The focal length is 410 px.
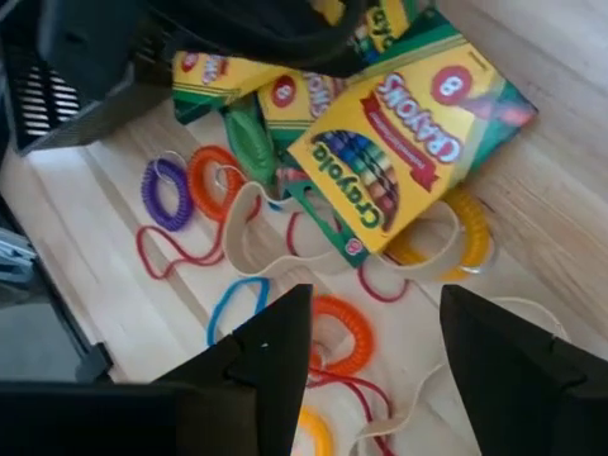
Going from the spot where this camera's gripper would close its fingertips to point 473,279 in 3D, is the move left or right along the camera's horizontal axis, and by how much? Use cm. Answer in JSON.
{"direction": "right", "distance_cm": 6.4}

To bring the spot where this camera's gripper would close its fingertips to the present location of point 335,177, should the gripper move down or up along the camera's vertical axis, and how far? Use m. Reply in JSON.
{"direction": "up", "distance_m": 0.043}

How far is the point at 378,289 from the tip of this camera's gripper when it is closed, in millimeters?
121

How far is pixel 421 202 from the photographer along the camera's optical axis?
18.5 cm

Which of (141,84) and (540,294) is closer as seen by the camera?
(540,294)

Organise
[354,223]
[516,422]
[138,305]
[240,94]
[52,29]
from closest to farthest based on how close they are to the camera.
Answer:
1. [516,422]
2. [52,29]
3. [354,223]
4. [240,94]
5. [138,305]

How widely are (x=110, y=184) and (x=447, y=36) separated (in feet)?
0.97

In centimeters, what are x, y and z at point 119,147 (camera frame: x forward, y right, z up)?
(35.2, -15.1, 6.6)

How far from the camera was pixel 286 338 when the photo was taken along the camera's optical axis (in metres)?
0.08

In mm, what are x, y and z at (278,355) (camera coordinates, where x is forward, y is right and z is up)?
(72, -4, -22)

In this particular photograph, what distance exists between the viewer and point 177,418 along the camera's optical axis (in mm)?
39

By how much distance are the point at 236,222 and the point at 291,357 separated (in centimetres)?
20.1

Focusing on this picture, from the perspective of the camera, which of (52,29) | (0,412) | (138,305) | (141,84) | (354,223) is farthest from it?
(138,305)

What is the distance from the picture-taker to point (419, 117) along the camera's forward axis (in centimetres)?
18.3

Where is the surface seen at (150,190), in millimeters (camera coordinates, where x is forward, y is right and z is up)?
(327, -117, 29)

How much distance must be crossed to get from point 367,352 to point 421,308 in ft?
0.14

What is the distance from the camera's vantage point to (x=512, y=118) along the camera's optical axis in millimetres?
167

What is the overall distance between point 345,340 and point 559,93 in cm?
16.7

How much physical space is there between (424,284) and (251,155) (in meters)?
0.13

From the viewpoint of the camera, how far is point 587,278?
16.9 cm

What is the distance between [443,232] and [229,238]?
0.455ft

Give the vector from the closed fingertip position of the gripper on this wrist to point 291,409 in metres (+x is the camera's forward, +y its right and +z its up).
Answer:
(-0.024, -0.022, -0.018)

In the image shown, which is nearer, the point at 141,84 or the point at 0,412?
the point at 0,412

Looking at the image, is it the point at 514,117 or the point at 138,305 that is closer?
the point at 514,117

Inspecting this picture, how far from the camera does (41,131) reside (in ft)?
1.13

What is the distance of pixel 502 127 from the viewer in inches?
6.62

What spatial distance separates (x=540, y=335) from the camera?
7.0cm
